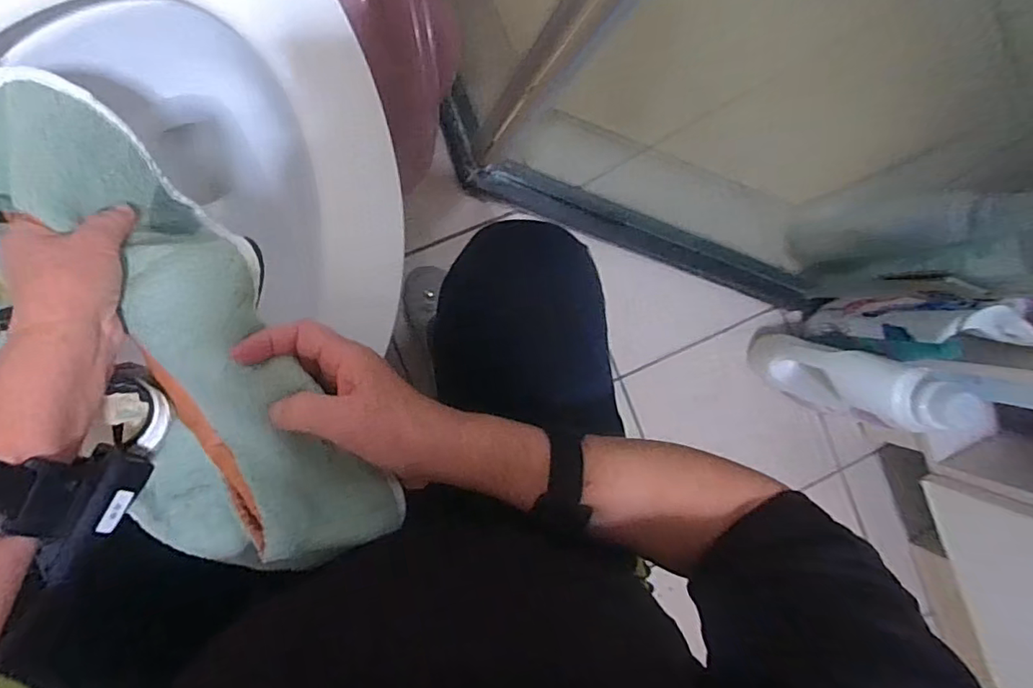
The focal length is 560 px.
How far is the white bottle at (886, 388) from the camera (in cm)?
75.9
